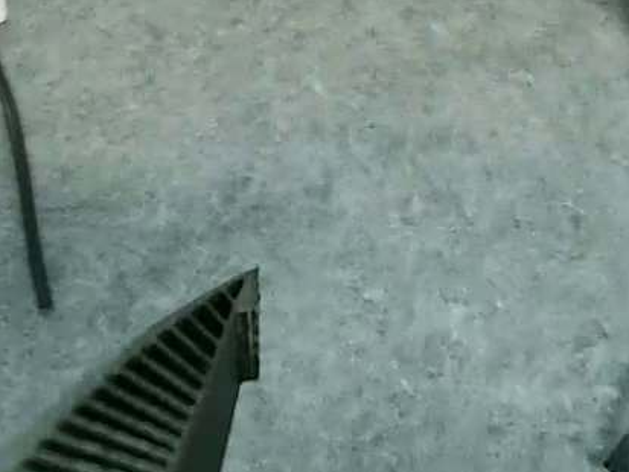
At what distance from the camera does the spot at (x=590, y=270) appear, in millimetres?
about 238 millimetres

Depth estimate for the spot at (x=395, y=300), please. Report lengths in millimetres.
about 240 millimetres

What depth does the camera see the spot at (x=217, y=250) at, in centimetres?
about 25.2 centimetres

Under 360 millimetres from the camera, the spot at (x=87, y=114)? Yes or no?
yes

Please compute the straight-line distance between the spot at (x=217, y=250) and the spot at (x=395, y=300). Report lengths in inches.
about 2.6 inches

